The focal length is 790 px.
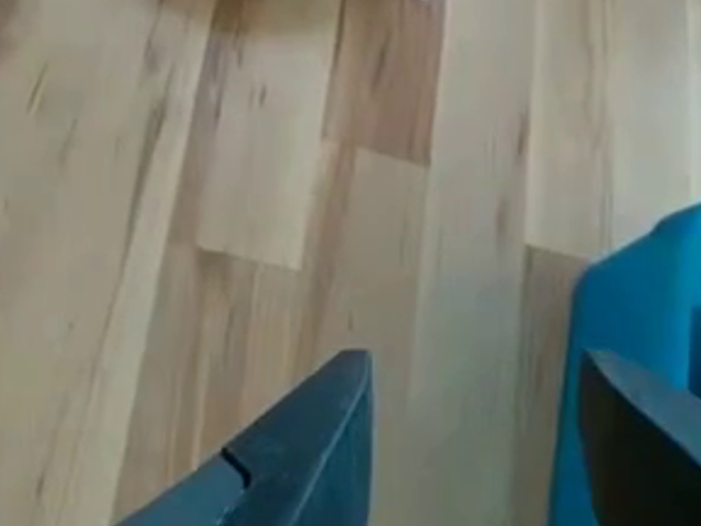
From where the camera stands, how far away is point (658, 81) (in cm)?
35.8

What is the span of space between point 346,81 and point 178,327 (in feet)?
0.36

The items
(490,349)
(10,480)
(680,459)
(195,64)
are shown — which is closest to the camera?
(680,459)

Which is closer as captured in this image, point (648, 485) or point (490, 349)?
point (648, 485)

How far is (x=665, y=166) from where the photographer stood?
0.35 m

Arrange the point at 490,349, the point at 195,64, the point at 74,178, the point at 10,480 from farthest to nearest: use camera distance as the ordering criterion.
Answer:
the point at 490,349, the point at 195,64, the point at 74,178, the point at 10,480

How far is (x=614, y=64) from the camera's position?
1.143 ft

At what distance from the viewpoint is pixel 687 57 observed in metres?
0.37

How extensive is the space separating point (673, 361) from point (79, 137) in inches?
7.67

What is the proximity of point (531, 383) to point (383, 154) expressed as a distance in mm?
102

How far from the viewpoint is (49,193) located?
0.24 meters

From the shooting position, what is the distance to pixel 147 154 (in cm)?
25.1

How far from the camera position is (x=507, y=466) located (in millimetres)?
281

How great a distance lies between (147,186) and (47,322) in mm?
51

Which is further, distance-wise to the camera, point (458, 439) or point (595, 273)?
point (595, 273)

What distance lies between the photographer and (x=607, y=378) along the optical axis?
9.2cm

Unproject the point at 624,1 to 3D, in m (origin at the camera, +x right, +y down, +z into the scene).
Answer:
(0.130, -0.124, 0.360)

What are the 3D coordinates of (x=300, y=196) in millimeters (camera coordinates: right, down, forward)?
(-16, -23, 270)

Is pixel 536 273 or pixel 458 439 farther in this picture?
pixel 536 273

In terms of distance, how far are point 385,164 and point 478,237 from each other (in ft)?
0.15

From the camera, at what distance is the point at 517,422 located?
0.29m

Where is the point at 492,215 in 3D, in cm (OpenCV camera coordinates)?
(5.6, -1.8, 30.2)

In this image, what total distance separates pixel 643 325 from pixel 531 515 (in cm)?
8.0
